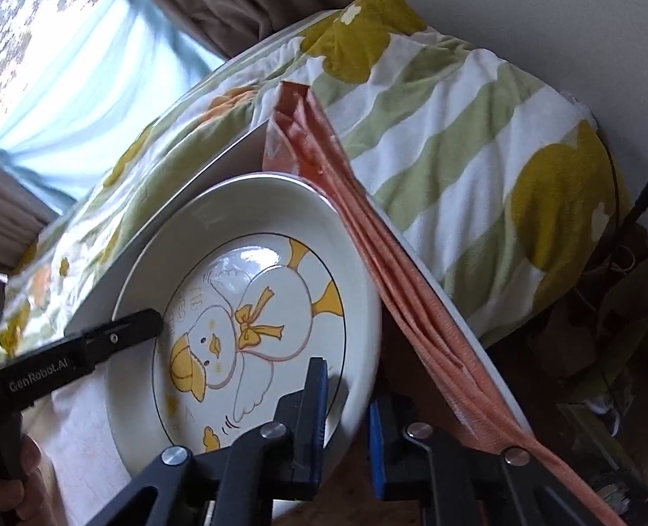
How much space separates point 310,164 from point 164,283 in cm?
12.3

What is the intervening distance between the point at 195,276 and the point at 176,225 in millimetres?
34

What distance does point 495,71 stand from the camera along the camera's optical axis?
0.36 m

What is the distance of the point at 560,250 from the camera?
0.29 meters

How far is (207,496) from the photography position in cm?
6.1

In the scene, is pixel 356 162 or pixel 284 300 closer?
pixel 284 300

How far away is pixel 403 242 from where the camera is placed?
0.10 meters

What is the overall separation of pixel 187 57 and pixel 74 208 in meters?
0.81

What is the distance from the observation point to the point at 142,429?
14.1 cm

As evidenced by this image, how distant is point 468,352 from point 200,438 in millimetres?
136

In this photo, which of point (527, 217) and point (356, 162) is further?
point (356, 162)

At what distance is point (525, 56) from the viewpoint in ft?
1.52

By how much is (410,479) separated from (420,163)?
36.8 centimetres

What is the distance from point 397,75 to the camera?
1.429ft

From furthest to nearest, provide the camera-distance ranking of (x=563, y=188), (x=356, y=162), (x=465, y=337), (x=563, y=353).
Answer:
1. (x=563, y=353)
2. (x=356, y=162)
3. (x=563, y=188)
4. (x=465, y=337)

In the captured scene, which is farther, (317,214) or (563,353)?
(563,353)

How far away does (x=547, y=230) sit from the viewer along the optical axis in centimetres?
29.0

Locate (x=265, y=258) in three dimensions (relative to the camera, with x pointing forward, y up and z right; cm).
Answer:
(16.6, 0.3, -3.0)

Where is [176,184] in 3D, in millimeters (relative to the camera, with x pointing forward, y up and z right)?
(518, 143, -262)

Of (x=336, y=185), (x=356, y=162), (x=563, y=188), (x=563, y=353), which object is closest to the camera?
(x=336, y=185)

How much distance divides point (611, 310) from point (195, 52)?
5.098 feet

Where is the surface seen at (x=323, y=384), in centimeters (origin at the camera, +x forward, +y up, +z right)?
(10.0, -4.0, 0.0)

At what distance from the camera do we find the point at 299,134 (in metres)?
0.13
